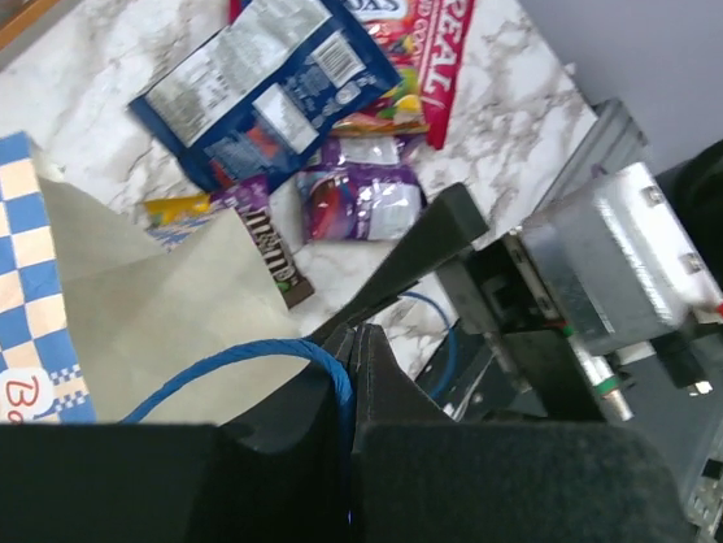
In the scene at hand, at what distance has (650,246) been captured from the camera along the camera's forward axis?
5.11 inches

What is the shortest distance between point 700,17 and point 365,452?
746 millimetres

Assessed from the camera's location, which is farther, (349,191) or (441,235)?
(349,191)

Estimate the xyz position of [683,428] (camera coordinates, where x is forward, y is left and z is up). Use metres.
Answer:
(0.750, -0.492, -0.239)

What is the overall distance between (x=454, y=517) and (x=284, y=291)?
0.450m

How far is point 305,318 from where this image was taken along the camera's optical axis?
49.9 cm

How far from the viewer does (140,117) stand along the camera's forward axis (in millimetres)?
440

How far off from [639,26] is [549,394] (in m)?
0.620

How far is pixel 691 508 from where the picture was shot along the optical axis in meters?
0.746

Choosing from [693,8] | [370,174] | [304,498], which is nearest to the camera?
[304,498]

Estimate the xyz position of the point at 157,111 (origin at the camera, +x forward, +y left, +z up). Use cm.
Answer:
(43.6, 17.2, 13.6)

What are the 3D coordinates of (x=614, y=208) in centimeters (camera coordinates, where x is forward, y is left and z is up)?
(13.0, -6.6, 1.7)

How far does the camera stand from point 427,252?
201 millimetres

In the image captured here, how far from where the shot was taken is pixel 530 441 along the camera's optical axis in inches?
1.26

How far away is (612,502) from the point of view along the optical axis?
0.029 metres

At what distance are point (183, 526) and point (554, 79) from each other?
0.760 metres

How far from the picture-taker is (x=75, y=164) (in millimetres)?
422

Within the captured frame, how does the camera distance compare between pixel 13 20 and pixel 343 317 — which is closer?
pixel 343 317

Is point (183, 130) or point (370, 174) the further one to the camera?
point (370, 174)

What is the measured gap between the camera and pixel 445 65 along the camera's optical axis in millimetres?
532

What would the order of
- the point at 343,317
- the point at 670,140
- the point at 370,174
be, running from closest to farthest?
1. the point at 343,317
2. the point at 370,174
3. the point at 670,140

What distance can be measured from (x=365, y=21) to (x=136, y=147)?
9.08 inches

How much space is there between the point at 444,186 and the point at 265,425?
534 millimetres
